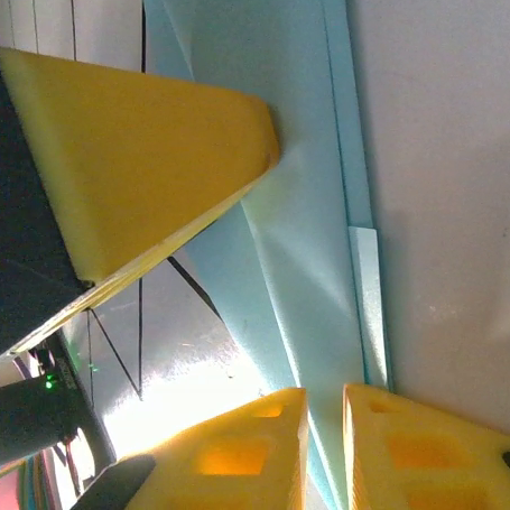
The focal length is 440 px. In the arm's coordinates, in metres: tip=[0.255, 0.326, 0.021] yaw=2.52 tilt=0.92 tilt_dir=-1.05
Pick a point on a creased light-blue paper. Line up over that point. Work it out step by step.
Creased light-blue paper: pixel (263, 34)
Spot straight below the gripper: (357, 394)
Gap right in the image ≈ -0.022 m
Gap up in the image ≈ 0.082 m
Image right, in the arm's axes = (cos(yaw), sin(yaw)) = (cos(2.52), sin(2.52)) = (-0.813, 0.582)
Image up, in the arm's axes = (-sin(yaw), cos(yaw)) = (-0.582, -0.813)
Move = gap right * image right + gap up * image up = -0.022 * (-0.813, 0.582) + 0.082 * (-0.582, -0.813) = (-0.030, -0.079) m
New position = tip + move = (0.255, 0.326) + (-0.030, -0.079) = (0.225, 0.247) m
Length of the move = sqrt((-0.030)^2 + (-0.079)^2) = 0.085 m
Lined up already (within 0.02 m)? 0.085 >= 0.02, so no
